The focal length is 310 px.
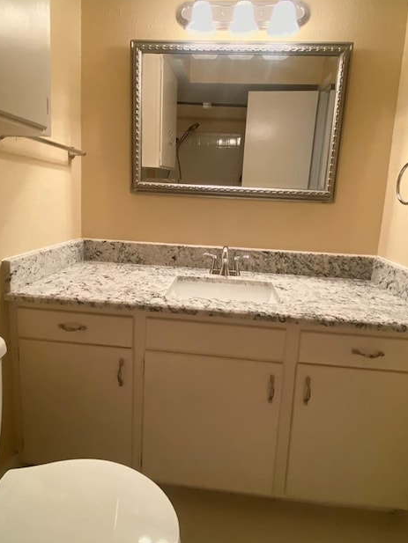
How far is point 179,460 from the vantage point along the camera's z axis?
4.18 feet

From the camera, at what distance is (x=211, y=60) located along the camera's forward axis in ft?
4.51

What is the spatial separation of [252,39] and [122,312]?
1346mm

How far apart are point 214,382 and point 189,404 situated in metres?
0.13

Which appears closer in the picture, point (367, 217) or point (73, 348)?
point (73, 348)

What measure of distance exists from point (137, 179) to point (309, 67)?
971 mm

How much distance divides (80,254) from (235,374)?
100cm

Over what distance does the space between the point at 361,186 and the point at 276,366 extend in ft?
3.14

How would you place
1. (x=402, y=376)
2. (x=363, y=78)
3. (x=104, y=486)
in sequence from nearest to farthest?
(x=104, y=486), (x=402, y=376), (x=363, y=78)

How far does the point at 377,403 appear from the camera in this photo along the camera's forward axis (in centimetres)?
117

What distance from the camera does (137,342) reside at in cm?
119

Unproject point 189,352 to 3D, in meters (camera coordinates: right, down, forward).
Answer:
(-0.06, 0.28, 1.18)

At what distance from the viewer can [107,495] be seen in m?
0.85

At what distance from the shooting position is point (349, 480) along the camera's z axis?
1.24 metres

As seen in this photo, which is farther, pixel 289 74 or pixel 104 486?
pixel 289 74

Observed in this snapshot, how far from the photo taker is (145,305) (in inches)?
44.5

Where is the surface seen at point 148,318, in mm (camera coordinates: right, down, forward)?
(-203, 161, 1166)

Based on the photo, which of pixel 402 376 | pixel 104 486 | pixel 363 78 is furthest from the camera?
pixel 363 78

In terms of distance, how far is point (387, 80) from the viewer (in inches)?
53.0

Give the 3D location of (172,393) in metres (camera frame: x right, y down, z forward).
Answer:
(-0.12, 0.44, 1.22)

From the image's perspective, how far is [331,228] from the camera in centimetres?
154

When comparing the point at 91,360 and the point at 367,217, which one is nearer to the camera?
the point at 91,360

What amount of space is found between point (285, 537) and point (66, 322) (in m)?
1.13
